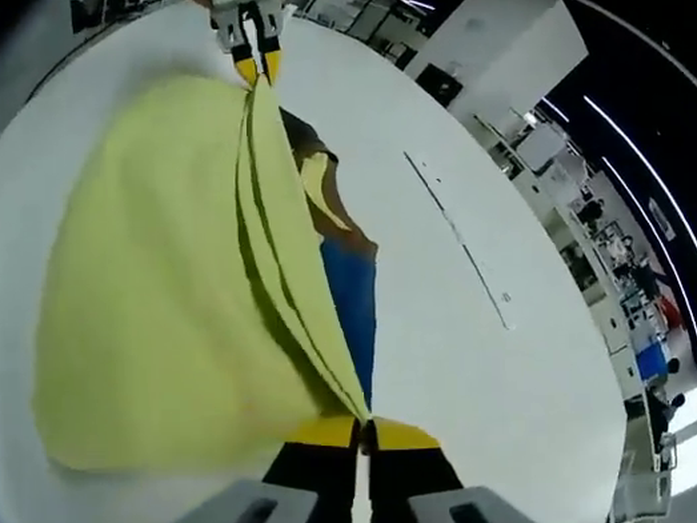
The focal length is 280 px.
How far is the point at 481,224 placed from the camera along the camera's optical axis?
0.398 metres

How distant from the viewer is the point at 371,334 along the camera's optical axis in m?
0.172

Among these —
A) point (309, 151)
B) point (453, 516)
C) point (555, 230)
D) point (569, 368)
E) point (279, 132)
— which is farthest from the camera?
point (555, 230)

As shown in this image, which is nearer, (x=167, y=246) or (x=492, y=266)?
(x=167, y=246)

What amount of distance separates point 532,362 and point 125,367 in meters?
0.371

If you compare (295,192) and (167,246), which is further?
(295,192)

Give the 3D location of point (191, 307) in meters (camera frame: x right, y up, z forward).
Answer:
(-0.079, -0.021, 0.123)

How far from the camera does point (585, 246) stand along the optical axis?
172.1cm

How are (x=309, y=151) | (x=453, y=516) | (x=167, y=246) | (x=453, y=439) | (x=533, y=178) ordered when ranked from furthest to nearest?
(x=533, y=178) > (x=309, y=151) > (x=453, y=439) > (x=167, y=246) > (x=453, y=516)

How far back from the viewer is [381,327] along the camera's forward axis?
0.186m

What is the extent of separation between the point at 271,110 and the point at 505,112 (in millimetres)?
2524

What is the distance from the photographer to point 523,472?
6.40 inches

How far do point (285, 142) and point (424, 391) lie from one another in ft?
0.738

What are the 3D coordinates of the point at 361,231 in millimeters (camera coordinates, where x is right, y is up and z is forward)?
(11, 24, 225)

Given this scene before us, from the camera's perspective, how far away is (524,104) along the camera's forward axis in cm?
230.3

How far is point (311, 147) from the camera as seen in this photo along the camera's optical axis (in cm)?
26.1

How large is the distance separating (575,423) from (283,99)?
0.607 metres

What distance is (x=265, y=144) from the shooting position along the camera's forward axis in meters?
0.209

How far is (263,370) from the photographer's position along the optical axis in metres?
0.122

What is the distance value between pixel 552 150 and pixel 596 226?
11.180 feet

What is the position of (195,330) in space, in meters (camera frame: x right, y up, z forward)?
(-0.074, -0.032, 0.118)

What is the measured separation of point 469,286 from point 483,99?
278.3cm

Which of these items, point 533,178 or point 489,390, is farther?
point 533,178
